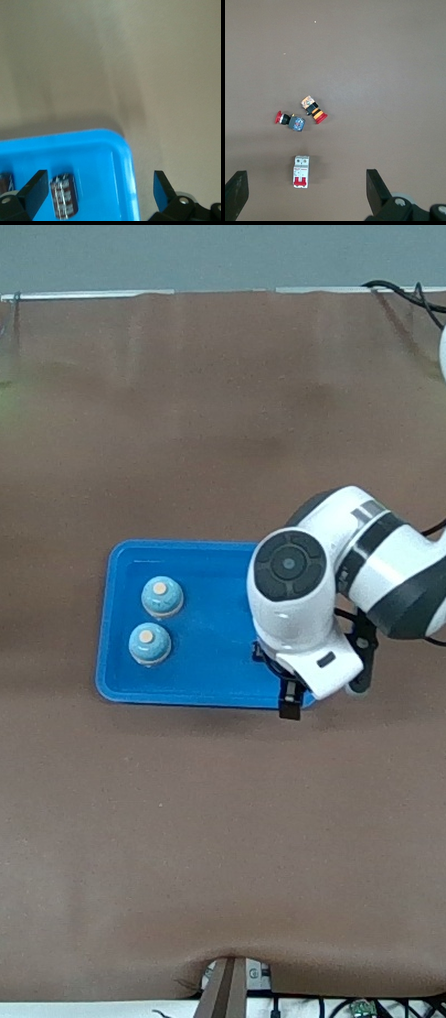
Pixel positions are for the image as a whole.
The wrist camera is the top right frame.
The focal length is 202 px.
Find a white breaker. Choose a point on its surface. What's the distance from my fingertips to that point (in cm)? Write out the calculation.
Where the fingertips would meet: at (306, 173), depth: about 16.4 cm
White breaker: at (301, 171), depth: about 50.2 cm
Forward = object depth - fingertip depth = 50.2 - 16.4 = 33.8 cm
Right of the fingertips: about -3.6 cm
Down from the fingertips: about 11.8 cm
Total distance = sqrt(forward^2 + right^2 + down^2) = sqrt(33.8^2 + (-3.6)^2 + 11.8^2) = 36.0 cm
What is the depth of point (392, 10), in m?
0.582
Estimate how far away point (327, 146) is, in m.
0.567
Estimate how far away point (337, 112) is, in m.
0.570
